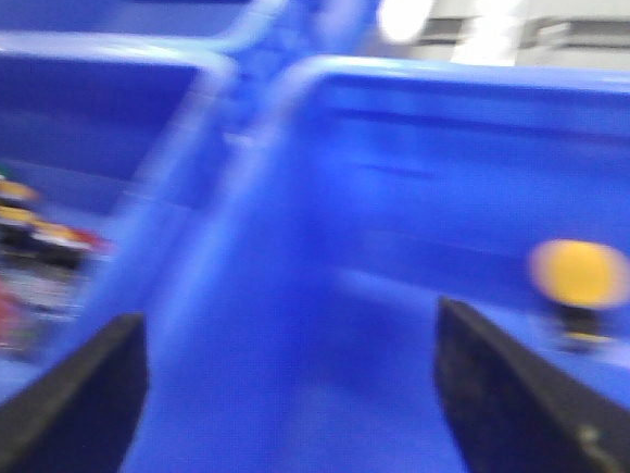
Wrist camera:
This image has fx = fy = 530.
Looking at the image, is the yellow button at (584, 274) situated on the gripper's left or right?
right
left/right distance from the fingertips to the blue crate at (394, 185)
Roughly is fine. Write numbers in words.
eight centimetres right
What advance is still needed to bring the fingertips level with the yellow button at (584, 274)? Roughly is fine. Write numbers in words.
fourteen centimetres
